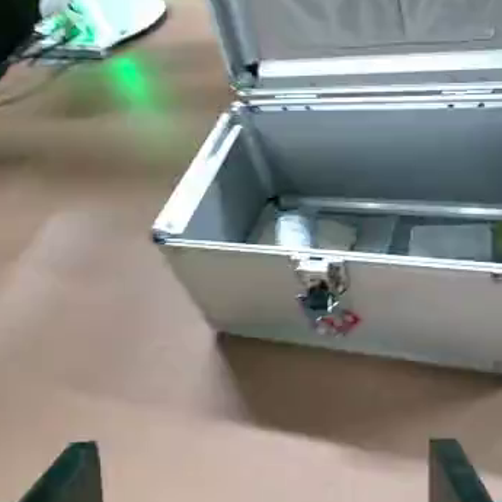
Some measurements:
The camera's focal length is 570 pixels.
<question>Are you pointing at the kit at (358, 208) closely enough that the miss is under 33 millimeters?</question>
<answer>no</answer>
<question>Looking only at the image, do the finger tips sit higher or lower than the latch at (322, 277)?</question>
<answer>lower</answer>
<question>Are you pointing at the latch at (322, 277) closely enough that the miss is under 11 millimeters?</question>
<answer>no</answer>
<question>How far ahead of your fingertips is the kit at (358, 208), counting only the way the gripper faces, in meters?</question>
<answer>0.367 meters</answer>
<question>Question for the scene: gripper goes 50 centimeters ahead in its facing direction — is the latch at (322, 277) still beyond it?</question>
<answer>no</answer>
